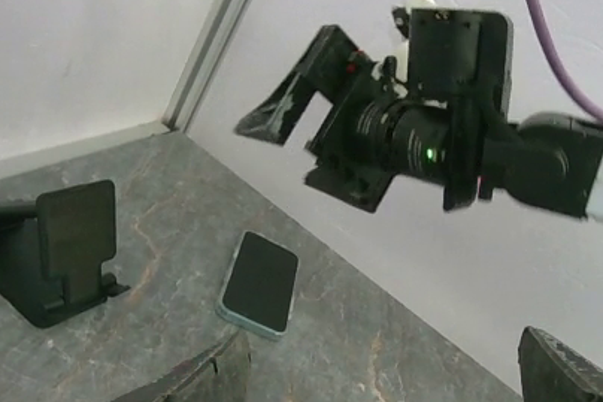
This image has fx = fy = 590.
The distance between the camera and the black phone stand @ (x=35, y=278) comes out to 45.7 cm.
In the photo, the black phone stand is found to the left of the gripper.
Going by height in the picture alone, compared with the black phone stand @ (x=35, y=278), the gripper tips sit lower.
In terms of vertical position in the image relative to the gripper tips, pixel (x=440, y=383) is further down.
